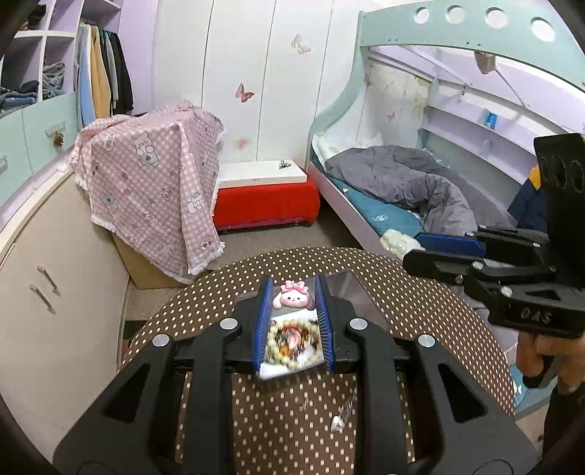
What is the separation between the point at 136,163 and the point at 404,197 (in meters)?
1.232

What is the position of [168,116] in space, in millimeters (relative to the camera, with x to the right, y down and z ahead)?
(-530, -465, 770)

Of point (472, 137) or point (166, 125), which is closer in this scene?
point (166, 125)

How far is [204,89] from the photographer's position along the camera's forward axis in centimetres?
114.1

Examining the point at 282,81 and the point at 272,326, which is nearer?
the point at 272,326

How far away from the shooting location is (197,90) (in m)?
1.130

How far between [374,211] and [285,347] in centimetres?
95.8

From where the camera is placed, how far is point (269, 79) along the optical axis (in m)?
1.233

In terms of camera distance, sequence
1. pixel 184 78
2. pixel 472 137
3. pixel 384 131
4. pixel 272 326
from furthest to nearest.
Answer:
pixel 384 131
pixel 472 137
pixel 184 78
pixel 272 326

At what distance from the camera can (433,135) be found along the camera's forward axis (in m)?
1.703

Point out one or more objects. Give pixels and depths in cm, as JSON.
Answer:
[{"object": "small pink bunny charm", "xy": [293, 298], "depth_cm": 12.4}]

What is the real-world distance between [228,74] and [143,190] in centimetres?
92.8

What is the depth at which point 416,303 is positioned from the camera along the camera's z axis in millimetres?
303

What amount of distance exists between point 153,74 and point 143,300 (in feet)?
4.303

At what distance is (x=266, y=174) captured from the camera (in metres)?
1.375

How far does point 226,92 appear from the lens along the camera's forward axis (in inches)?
47.38

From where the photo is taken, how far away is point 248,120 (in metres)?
1.366

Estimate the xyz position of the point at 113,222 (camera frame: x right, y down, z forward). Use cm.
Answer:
(-75.6, -1.5, 72.4)
